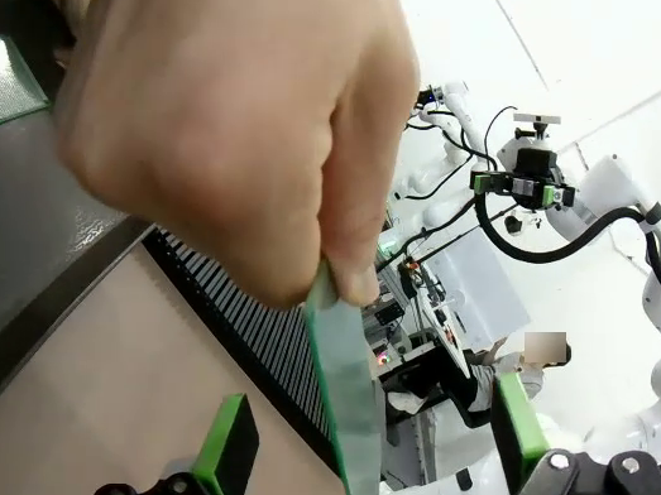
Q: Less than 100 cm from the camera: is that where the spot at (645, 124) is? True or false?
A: false
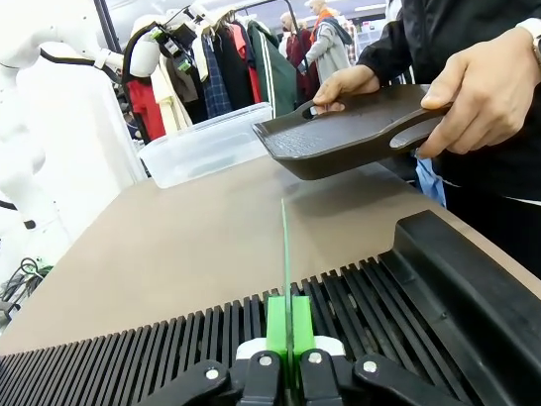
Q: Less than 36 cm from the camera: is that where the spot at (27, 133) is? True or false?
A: false
